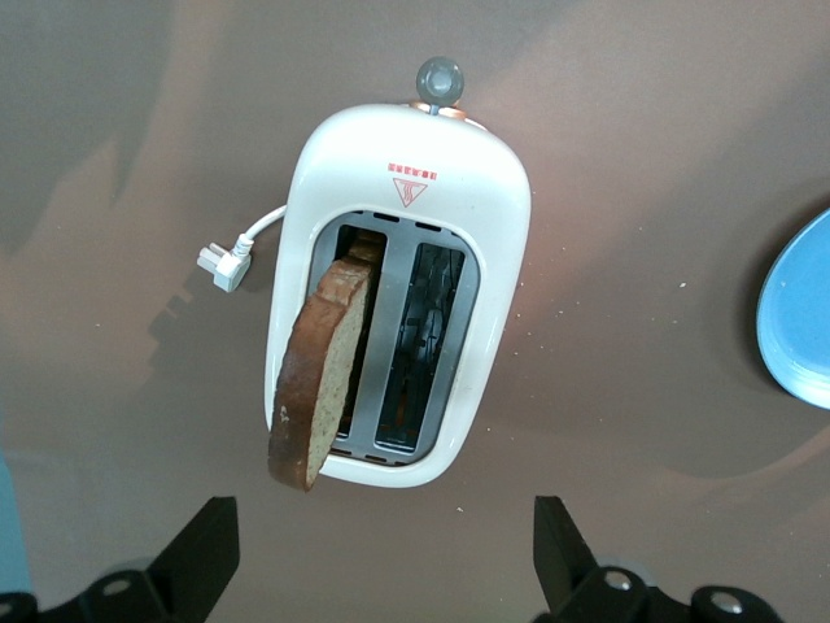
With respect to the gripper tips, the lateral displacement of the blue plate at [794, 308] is 326mm to the right.
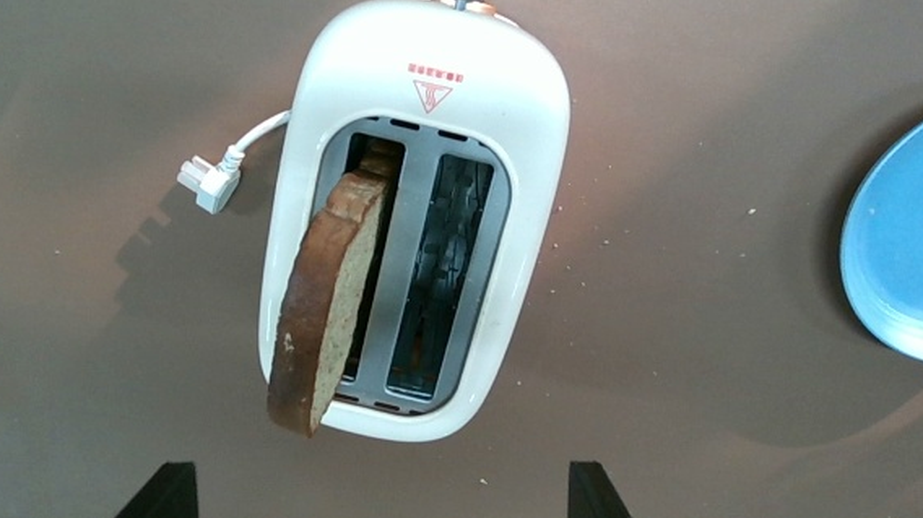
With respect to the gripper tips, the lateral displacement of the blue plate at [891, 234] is 338mm to the right.
